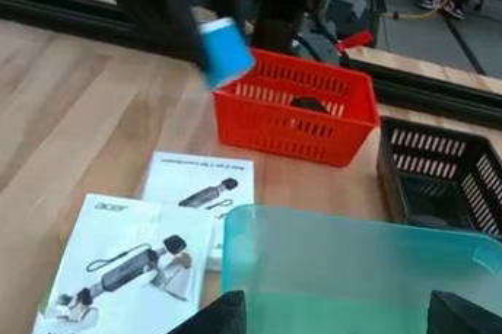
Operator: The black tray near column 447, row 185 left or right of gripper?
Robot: right
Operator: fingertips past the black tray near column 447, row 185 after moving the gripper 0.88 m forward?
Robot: yes
